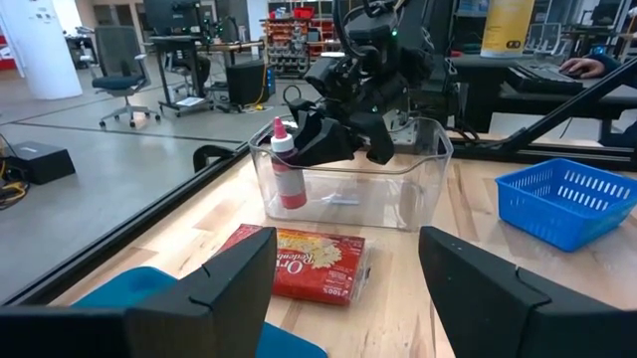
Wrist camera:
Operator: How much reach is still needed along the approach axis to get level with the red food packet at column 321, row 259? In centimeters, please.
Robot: 19.0 cm
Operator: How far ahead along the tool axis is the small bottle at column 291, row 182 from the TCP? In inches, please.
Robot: 10.9 in
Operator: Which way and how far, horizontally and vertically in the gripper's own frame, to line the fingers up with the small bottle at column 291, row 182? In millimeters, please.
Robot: 48 mm left; 81 mm down
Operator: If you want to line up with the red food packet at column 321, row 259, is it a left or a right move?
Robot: left
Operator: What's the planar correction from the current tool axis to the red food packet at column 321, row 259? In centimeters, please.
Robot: 1.0 cm left; 13.3 cm down
